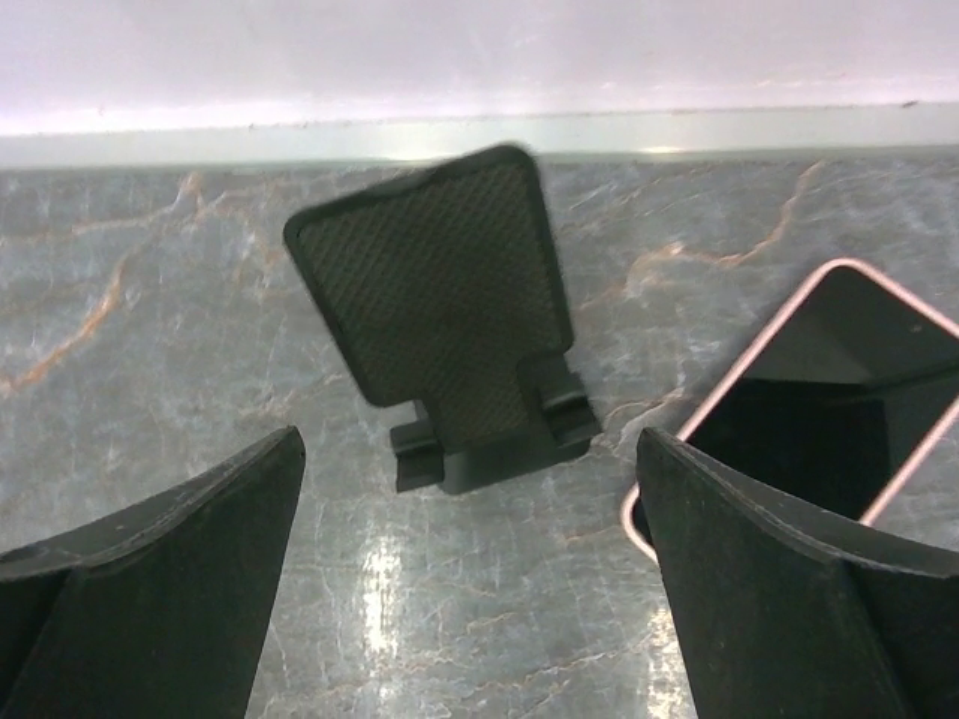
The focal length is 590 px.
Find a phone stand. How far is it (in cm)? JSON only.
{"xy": [427, 268], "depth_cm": 15.9}
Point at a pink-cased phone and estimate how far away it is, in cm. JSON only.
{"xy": [890, 285], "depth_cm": 24.3}
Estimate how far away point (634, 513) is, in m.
0.239
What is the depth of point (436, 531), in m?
0.257
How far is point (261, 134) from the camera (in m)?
0.312
